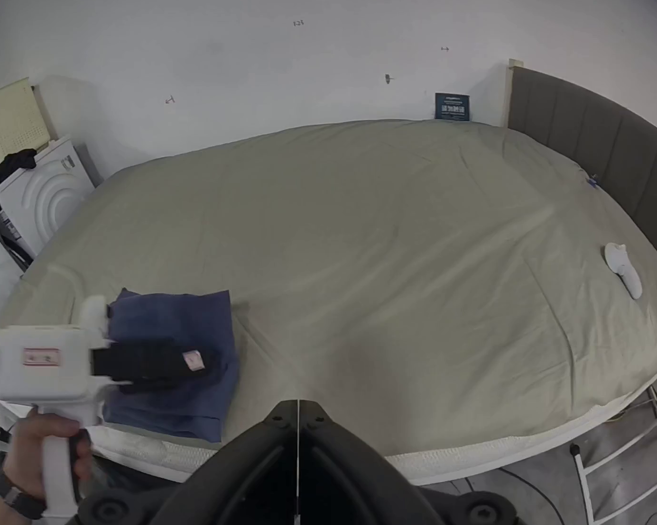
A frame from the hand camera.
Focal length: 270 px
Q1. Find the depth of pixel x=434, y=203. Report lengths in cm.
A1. approximately 52.8 cm

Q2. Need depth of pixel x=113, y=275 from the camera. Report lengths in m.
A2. approximately 0.461 m

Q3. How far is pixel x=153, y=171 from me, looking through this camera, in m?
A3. approximately 0.940 m

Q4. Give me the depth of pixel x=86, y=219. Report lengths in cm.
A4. approximately 72.5 cm

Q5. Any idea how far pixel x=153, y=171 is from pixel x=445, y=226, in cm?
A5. approximately 110.3 cm

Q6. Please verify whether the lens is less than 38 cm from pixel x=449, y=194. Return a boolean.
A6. false

